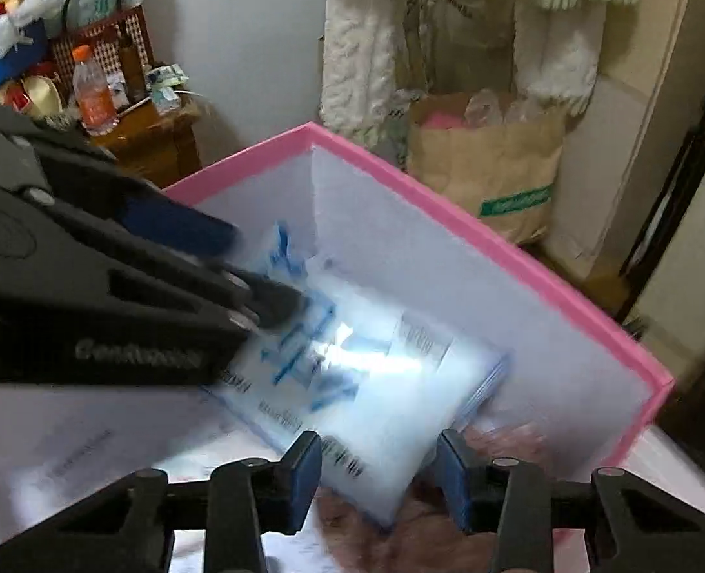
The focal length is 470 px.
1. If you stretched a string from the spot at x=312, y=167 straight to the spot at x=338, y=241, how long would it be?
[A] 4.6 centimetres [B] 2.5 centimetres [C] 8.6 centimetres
A
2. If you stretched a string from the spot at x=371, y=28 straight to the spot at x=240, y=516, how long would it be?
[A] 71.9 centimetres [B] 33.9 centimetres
A
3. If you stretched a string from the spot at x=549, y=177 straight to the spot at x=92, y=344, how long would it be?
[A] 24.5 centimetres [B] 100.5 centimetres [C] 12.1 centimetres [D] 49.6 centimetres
B
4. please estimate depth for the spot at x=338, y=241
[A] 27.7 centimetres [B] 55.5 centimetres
A
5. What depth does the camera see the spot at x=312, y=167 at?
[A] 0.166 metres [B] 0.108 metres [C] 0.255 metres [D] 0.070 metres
C
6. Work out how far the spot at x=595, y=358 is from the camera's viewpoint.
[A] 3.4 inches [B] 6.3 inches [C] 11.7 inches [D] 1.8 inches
B
